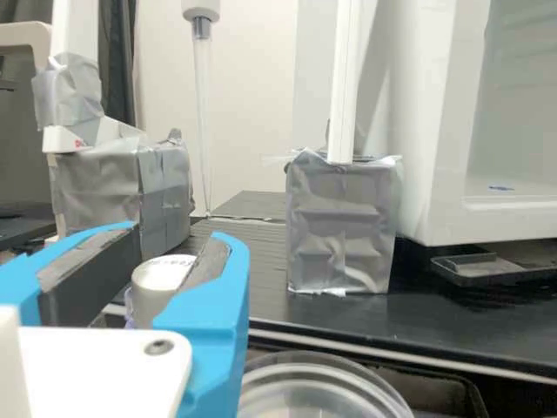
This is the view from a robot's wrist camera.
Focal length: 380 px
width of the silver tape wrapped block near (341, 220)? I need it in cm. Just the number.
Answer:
9
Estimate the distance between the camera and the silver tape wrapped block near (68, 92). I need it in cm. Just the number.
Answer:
35
